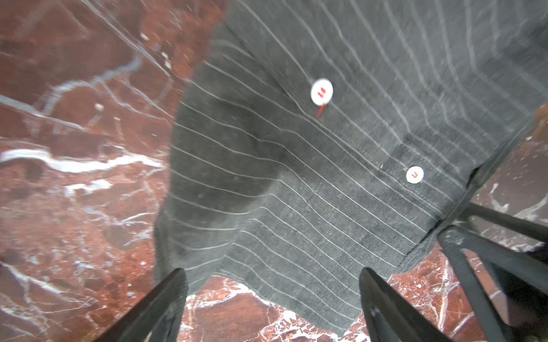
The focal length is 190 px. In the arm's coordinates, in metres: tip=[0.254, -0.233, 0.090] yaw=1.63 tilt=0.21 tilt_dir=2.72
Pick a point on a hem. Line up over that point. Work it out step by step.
Hem: at (296, 281)
Where the gripper would land: (263, 213)
Error right in the picture: about 0.029 m
Error up in the picture: about -0.065 m
Picture right, in the arm's axes = (cos(yaw), sin(yaw)) = (cos(1.63), sin(1.63)) = (-0.059, 0.998)
Picture up, in the arm's axes = (-sin(yaw), cos(yaw)) = (-0.998, -0.059)
Move = error right * picture right + error up * picture up = 0.029 * (-0.059, 0.998) + (-0.065) * (-0.998, -0.059) = (0.063, 0.033) m
Target = tip + move = (0.254, -0.233) + (0.063, 0.033) = (0.317, -0.200) m
Distance to move = sqrt(0.063^2 + 0.033^2) = 0.071 m
Lined up before the move (within 0.02 m)? 0.071 >= 0.02, so no
